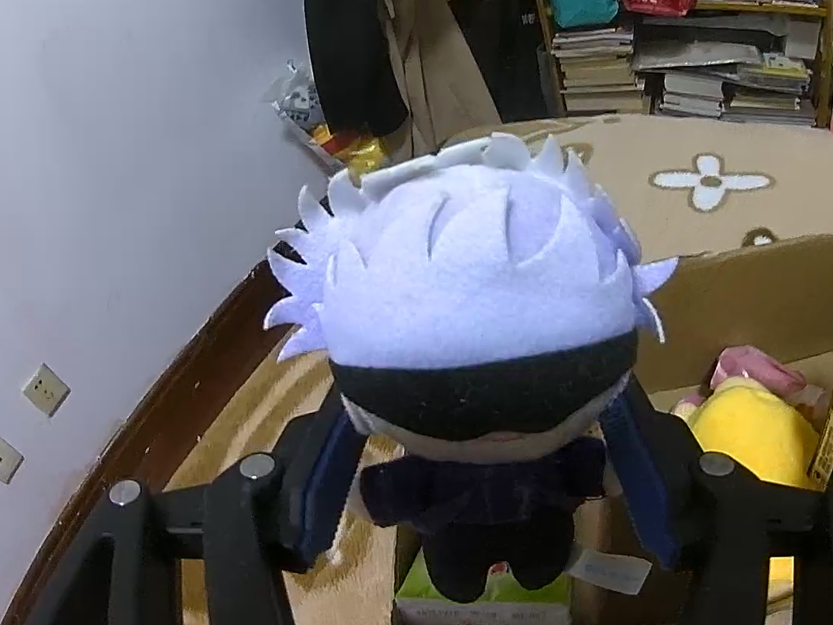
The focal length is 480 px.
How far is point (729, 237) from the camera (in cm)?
34.2
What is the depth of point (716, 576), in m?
0.050
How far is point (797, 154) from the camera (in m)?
0.405
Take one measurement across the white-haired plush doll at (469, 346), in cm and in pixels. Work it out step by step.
Actual span ≈ 6.7 cm
Edge pixels: (378, 434), (613, 209)
Apparent span = √((613 − 378)² + (434 − 209)²) = 325 px
